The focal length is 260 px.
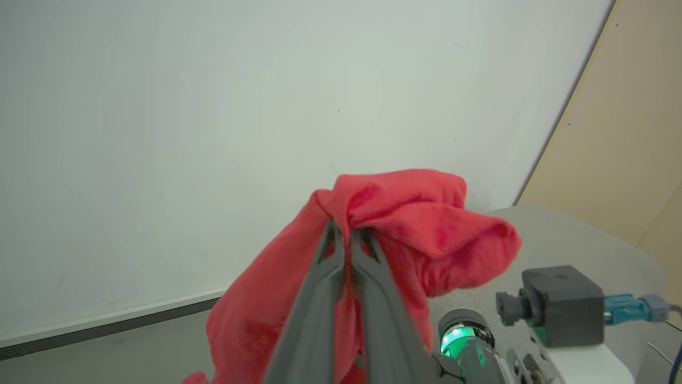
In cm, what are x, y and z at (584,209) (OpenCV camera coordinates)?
(129.0, 2.6, 133.7)

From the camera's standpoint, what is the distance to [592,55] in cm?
124.2

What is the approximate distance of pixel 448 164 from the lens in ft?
3.517

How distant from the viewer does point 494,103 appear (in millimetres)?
1057

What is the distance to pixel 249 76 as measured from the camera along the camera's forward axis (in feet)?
1.789

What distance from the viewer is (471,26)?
80.6 centimetres

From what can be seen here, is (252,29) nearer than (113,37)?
No

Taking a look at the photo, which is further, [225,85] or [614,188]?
[614,188]

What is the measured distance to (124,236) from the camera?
54.9cm

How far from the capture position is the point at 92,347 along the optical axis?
60.0 cm

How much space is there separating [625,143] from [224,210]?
1.757 metres

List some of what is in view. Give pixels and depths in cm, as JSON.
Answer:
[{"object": "fabric", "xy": [405, 224], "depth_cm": 9.6}]

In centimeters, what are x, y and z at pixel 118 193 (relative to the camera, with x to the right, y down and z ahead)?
(-45.4, -2.2, 51.0)

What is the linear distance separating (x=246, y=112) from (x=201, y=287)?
1.608ft

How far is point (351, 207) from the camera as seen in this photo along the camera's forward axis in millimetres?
97

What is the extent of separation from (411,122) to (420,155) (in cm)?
14.7

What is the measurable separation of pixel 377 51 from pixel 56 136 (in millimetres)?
702
